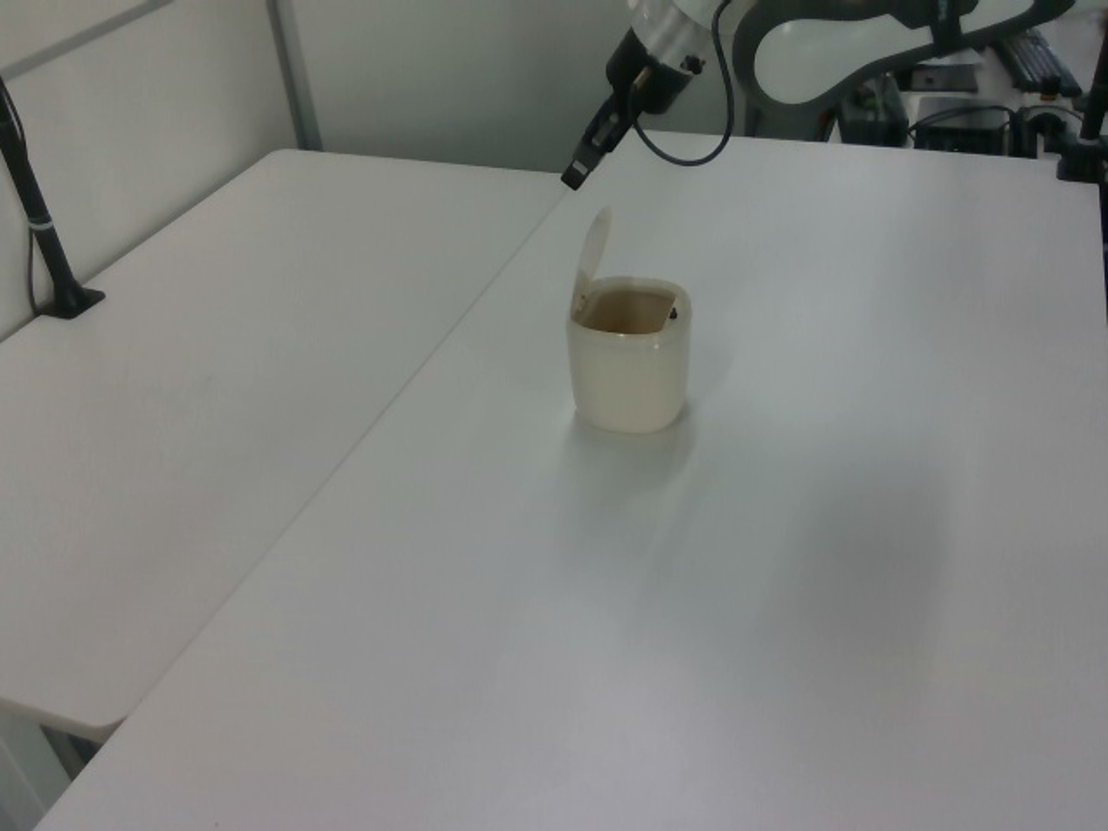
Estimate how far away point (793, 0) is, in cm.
81.8
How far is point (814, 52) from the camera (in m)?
0.819
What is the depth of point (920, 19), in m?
0.798
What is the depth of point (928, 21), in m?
0.797
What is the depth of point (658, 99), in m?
0.986
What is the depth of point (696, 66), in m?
0.945
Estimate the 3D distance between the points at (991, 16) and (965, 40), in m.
0.024
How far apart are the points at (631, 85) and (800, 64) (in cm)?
19.9
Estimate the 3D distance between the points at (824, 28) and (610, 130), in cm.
26.1
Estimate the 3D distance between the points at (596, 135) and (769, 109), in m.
0.184
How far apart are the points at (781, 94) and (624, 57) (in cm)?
19.0
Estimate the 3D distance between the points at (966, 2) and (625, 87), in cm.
31.1
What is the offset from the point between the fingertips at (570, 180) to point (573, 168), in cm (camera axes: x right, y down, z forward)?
0.3, -0.7, -2.6
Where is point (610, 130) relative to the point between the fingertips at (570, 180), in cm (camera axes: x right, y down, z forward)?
3.7, -3.0, -8.3
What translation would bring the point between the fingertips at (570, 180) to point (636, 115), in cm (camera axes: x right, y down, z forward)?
6.4, -5.1, -6.2
